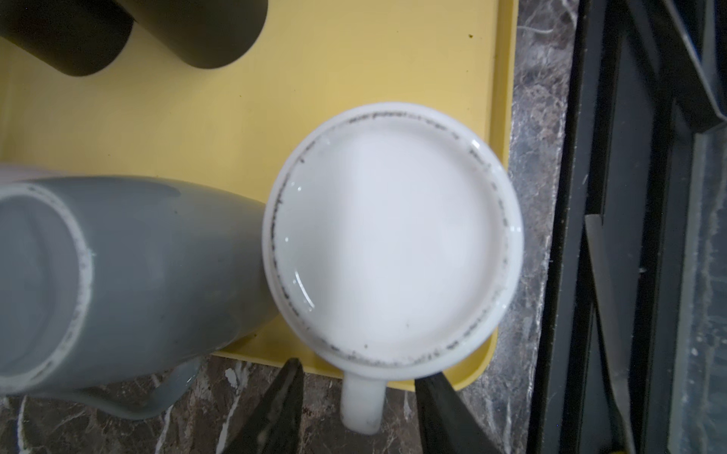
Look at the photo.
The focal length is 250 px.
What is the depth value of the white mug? 7.6 centimeters.
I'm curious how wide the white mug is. 7.8 centimeters.
